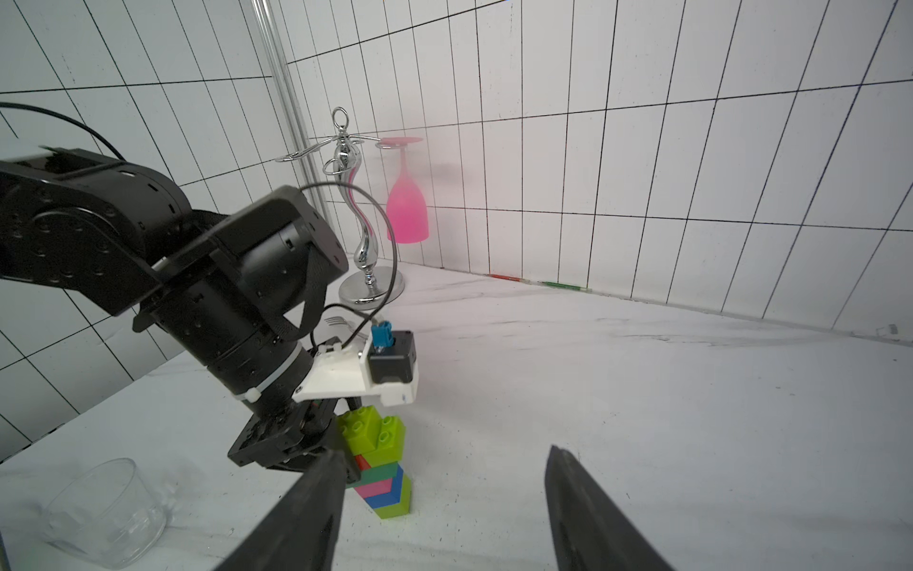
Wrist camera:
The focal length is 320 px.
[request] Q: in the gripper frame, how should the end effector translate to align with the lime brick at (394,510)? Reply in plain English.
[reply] Shift it 5.1 cm left and 24.1 cm down.
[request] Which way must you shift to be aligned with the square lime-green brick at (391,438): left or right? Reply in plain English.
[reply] My answer: left.
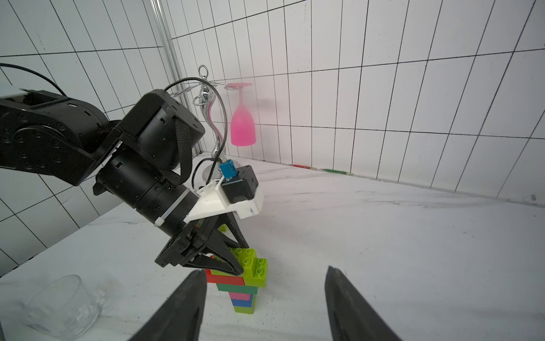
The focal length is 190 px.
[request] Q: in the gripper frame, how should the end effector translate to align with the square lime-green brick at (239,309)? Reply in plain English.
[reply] Shift it 4.5 cm left and 24.8 cm down.
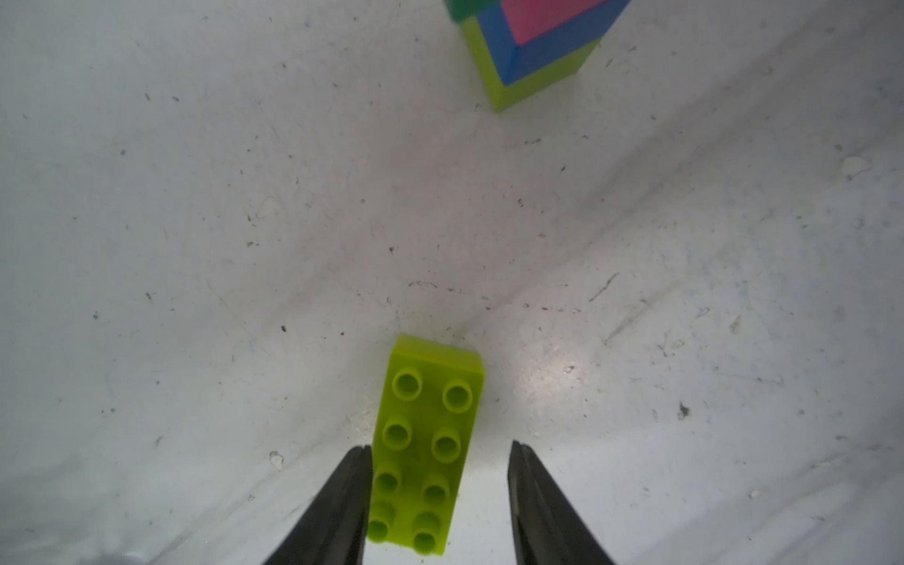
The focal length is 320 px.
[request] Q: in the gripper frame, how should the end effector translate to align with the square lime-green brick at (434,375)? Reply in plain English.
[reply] Shift it 0.2 cm left and 2.0 cm up.
